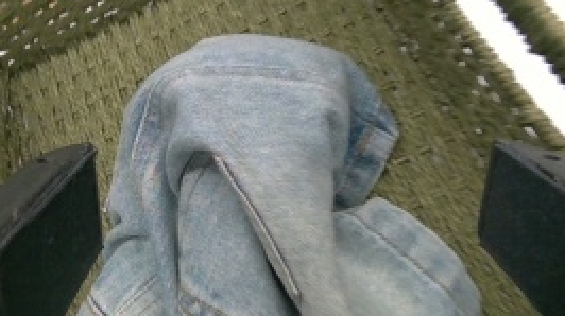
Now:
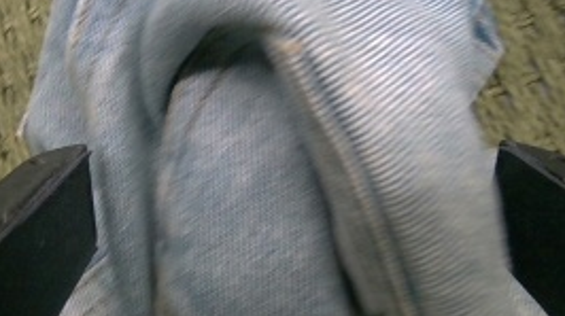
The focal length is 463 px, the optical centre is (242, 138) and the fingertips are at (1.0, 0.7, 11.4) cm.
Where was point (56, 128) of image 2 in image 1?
[126, 205]
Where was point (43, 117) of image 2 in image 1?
[118, 199]
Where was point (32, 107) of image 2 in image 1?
[112, 193]
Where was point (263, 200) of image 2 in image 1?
[224, 228]
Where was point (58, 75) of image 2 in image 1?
[125, 175]
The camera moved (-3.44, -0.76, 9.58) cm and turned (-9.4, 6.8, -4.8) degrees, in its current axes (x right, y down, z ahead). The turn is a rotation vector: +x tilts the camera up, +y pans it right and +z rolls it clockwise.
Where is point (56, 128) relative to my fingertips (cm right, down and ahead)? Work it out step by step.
In image 1: (126, 205)
Lens distortion: small
Without the rotation = (126, 205) rotated by (9.4, -6.8, 4.8) degrees = (65, 117)
Disparity in y = 117 - 128 = -11 px
Pixels from centre = 117 - 138 = -21 px
Depth = (focal length · move down - pixels from centre · move ahead) / disparity = (463 · (-0.76) - (-21) · 9.58) / (-11) = (-351.88 - (-201.18)) / (-11) = -150.7 / (-11) = 13.7 cm
Right of the camera = (x - centre x) · depth / focal length = (56 - 242) · 13.7 / 463 = -5.5 cm
Down from the camera = (y - centre y) · depth / focal length = (128 - 138) · 13.7 / 463 = -0.3 cm
From the fingertips = (right, down, depth) - fingertips = (-5.5, -0.3, 13.7) - (1.0, 0.7, 11.4) = (-6.5, -1.0, 2.3) cm
If I closed now, would that point be between the fingertips? no
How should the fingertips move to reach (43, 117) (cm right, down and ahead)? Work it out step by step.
In image 1: (118, 199)
Lens distortion: small, but the shift is too small to rely on once the turn is undone
Depth by eye ≈ 13.1 cm
Right of the camera = (x - centre x) · depth / focal length = (43 - 242) · 13.1 / 463 = -5.6 cm
Down from the camera = (y - centre y) · depth / focal length = (117 - 138) · 13.1 / 463 = -0.6 cm
From the fingertips = (right, down, depth) - fingertips = (-5.6, -0.6, 13.1) - (1.0, 0.7, 11.4) = (-6.6, -1.3, 1.7) cm
If I closed now, would that point be between the fingertips? no
